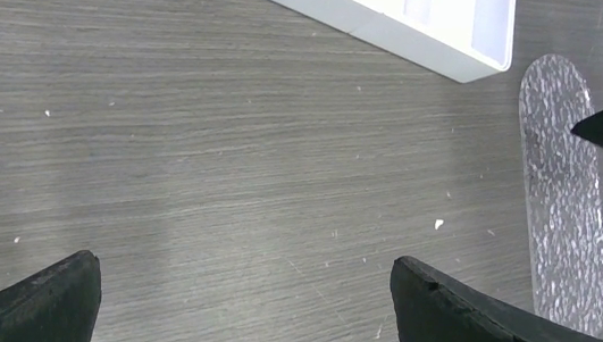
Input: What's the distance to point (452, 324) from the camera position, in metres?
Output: Looks like 0.103 m.
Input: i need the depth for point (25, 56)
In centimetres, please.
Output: It's about 26.5 cm away.
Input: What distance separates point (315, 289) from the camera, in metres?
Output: Point (315, 289) sits about 0.349 m away.
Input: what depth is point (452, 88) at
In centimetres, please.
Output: Somewhere near 44.5 cm.
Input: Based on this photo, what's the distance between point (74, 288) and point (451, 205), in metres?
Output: My estimate is 0.362 m.
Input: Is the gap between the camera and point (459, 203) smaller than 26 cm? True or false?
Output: false
